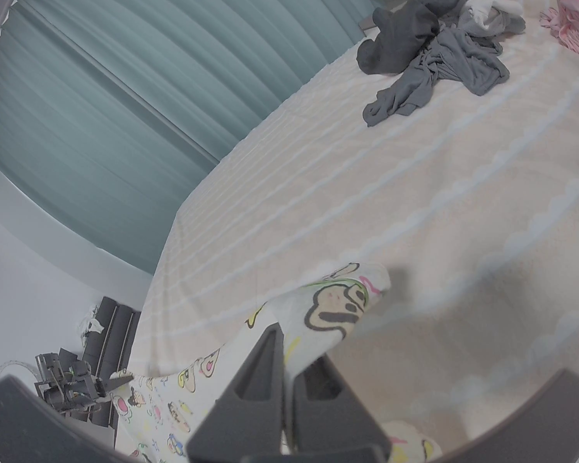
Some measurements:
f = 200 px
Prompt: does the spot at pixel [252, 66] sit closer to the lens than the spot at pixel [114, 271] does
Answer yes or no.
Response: yes

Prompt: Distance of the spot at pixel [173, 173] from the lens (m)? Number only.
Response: 1.320

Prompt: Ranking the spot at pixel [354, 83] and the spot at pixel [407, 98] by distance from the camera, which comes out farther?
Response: spot at pixel [354, 83]

